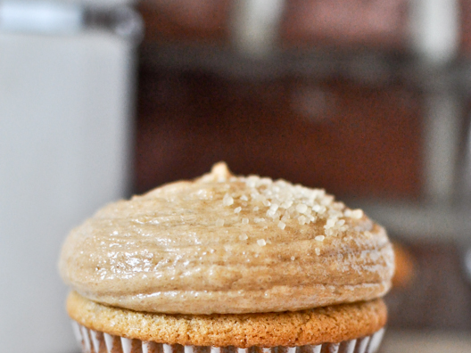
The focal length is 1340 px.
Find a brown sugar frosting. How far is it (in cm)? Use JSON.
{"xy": [228, 249], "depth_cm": 28.0}
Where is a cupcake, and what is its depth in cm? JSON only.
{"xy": [228, 326], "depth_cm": 28.5}
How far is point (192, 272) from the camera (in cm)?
27.8
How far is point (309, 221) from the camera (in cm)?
29.0
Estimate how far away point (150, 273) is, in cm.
28.1
